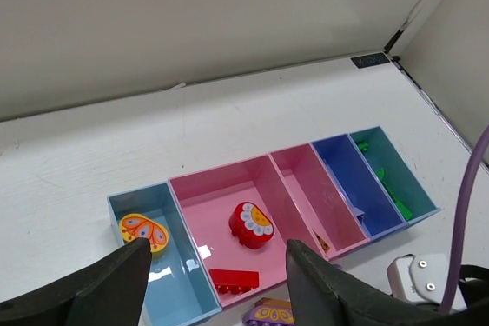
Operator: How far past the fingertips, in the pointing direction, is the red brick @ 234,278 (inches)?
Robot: 4.7 in
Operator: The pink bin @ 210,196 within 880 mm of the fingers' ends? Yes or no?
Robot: yes
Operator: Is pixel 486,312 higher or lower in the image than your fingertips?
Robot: lower
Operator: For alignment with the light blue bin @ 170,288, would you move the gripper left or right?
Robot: left
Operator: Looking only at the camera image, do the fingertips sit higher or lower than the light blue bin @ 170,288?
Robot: higher
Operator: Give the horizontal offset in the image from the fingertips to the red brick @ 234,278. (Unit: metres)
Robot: 0.011 m right
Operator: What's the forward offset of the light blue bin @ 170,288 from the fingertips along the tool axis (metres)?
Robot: 0.112 m
